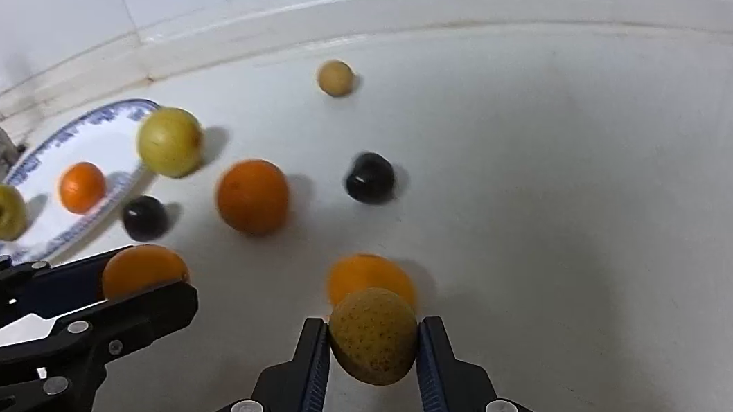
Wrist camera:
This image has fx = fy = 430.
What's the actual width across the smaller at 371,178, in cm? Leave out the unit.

2.4

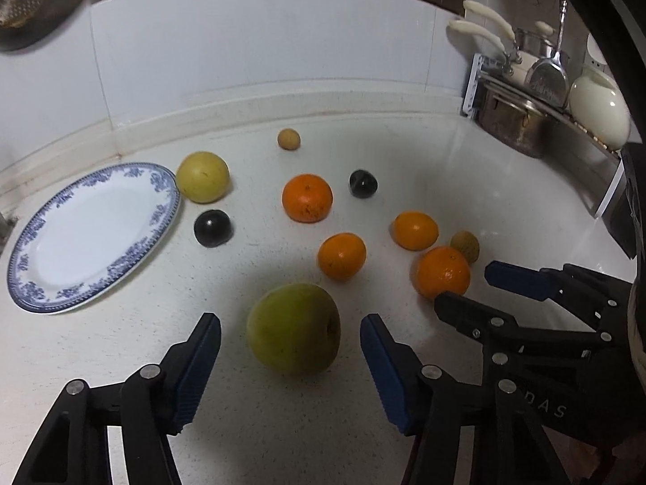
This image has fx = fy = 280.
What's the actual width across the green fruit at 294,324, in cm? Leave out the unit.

4.5

